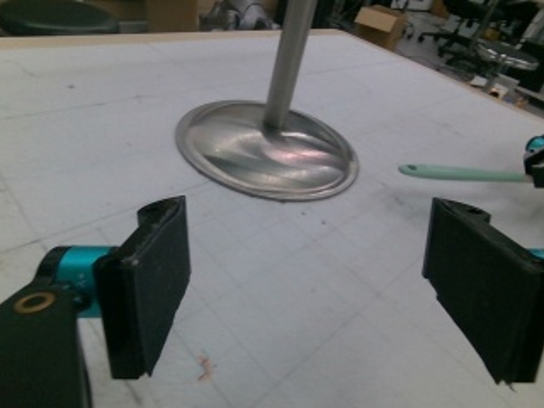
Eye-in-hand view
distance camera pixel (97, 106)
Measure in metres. 0.297 m
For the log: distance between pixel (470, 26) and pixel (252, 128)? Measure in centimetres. 404.5 cm
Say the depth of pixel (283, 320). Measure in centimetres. 17.6 cm
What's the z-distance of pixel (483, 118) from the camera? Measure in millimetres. 468 mm
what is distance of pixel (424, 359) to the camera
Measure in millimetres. 176 mm
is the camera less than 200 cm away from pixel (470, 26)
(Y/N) N
